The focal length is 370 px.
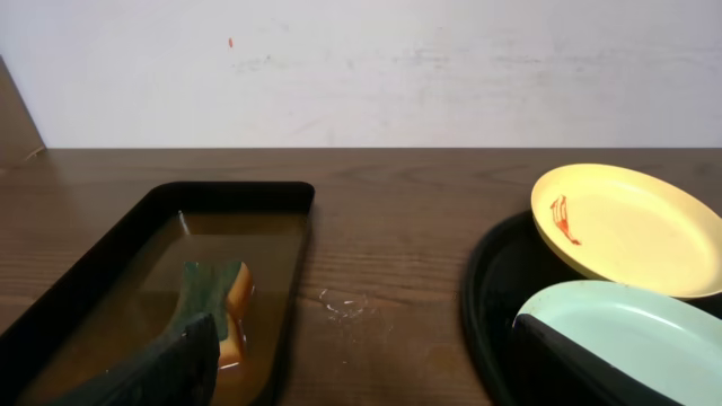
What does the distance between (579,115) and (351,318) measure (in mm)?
511

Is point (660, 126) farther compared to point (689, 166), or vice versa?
point (660, 126)

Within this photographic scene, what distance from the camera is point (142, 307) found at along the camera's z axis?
31.7cm

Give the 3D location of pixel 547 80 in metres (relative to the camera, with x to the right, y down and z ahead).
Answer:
(0.279, -0.186, 0.551)

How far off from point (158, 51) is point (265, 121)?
17.8 cm

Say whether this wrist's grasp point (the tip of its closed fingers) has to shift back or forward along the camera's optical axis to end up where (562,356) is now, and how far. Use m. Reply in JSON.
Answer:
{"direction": "back", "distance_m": 0.023}

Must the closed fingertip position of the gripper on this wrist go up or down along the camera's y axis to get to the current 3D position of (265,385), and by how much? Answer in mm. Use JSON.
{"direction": "down", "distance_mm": 84}

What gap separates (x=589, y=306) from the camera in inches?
11.76

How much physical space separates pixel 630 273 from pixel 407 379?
0.232 meters

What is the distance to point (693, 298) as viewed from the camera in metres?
0.295

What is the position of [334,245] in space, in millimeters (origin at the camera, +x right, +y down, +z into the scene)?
(-31, 44, 392)

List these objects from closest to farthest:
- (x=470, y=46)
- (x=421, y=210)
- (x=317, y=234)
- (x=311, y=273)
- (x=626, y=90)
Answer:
(x=311, y=273) → (x=317, y=234) → (x=421, y=210) → (x=470, y=46) → (x=626, y=90)

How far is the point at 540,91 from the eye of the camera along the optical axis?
56.0 centimetres

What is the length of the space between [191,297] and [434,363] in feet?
0.647

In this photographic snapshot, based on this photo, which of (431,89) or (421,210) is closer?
(421,210)

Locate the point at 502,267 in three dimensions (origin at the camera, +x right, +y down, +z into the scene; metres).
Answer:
(0.133, 0.061, 0.349)

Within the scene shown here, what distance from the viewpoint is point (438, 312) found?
1.020 ft

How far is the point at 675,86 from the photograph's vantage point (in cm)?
56.0

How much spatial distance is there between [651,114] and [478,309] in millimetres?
516

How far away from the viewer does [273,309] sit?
0.313 m

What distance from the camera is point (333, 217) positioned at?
0.437 meters

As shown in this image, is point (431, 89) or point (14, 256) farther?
point (431, 89)

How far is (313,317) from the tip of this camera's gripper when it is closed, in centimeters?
22.5

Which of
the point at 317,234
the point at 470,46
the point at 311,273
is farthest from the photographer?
the point at 470,46

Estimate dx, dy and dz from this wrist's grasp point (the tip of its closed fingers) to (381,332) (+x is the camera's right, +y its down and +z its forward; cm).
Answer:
(1.6, 7.0, 19.9)

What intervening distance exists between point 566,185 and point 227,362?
388 millimetres

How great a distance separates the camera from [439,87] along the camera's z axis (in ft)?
1.809
